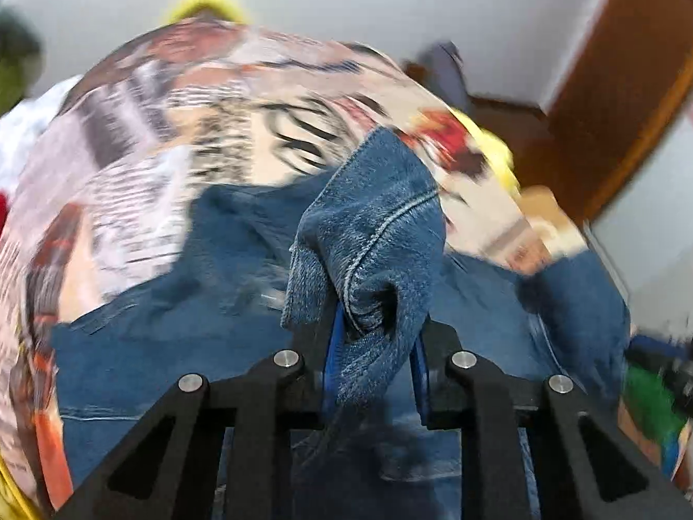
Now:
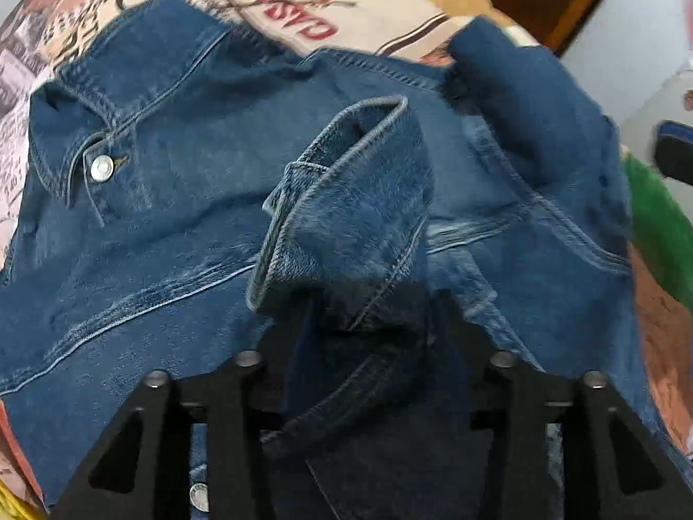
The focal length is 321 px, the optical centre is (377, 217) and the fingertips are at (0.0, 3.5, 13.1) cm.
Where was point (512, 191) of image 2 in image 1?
[551, 370]
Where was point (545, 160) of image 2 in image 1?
[576, 357]
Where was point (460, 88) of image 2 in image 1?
[532, 293]
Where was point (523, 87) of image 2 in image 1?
[574, 301]
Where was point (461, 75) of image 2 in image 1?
[535, 286]
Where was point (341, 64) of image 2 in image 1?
[460, 267]
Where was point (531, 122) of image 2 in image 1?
[573, 328]
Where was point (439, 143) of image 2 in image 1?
[510, 333]
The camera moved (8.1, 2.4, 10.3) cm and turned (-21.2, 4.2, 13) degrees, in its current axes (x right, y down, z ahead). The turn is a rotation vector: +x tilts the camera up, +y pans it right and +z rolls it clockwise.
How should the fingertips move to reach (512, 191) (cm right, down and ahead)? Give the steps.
Match in image 1: (551, 370)
Lens distortion: too large to triangulate
Depth ≈ 19.6 cm
Right of the camera ≈ 8.8 cm
Down from the camera ≈ -1.7 cm
Offset = (right, down, depth) − fingertips = (8.8, -1.7, 19.6) − (0.0, 3.5, 13.1) = (8.8, -5.2, 6.5) cm
Between the fingers? no
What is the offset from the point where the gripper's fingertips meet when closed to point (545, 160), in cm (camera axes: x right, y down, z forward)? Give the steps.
Match in image 1: (576, 357)
Lens distortion: too large to triangulate
Depth ≈ 17.5 cm
Right of the camera ≈ 10.2 cm
Down from the camera ≈ -3.5 cm
Offset = (right, down, depth) − fingertips = (10.2, -3.5, 17.5) − (0.0, 3.5, 13.1) = (10.2, -7.0, 4.4) cm
Between the fingers? no
